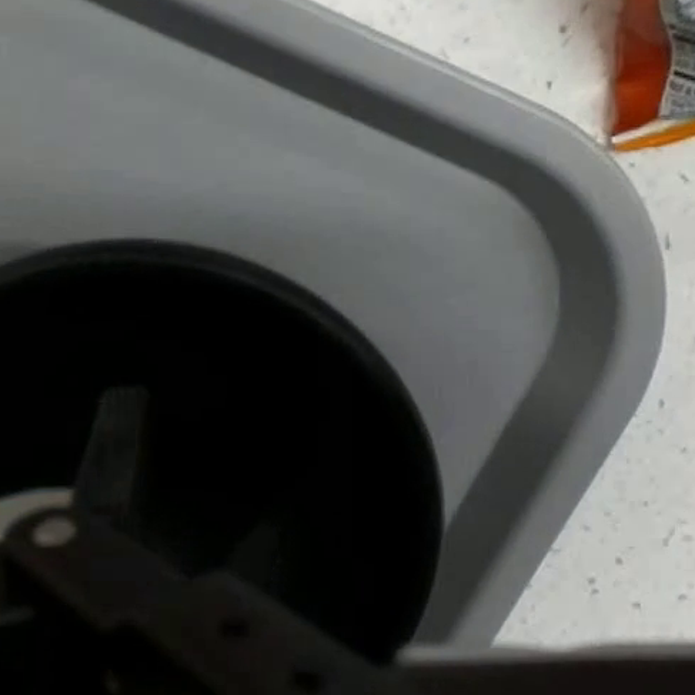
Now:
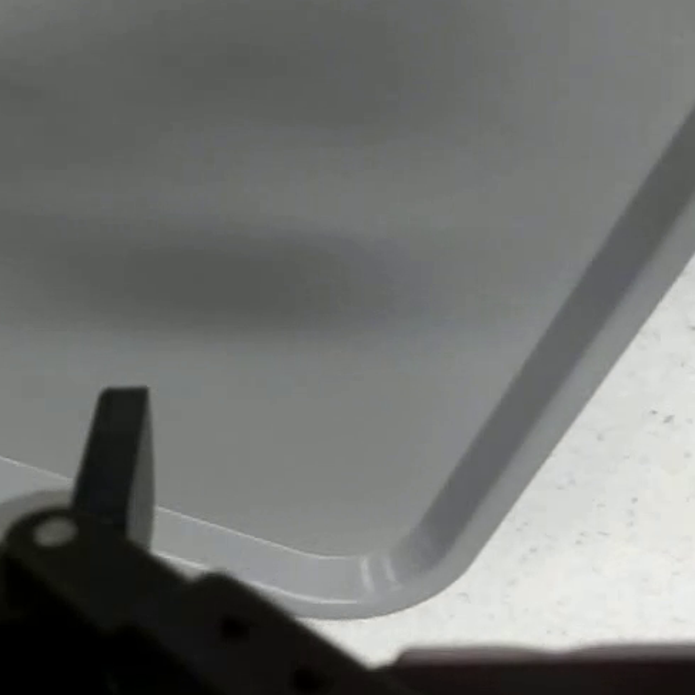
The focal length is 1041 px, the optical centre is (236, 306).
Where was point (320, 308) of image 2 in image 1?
hidden
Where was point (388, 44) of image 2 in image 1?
hidden
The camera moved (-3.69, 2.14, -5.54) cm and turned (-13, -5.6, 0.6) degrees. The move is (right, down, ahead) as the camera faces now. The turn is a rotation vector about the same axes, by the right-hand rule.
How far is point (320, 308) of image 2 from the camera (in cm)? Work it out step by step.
In image 1: hidden, so can't triangulate
Depth ≈ 35.6 cm
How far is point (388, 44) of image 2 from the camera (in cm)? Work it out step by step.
In image 1: hidden, so can't triangulate
Depth ≈ 30.5 cm
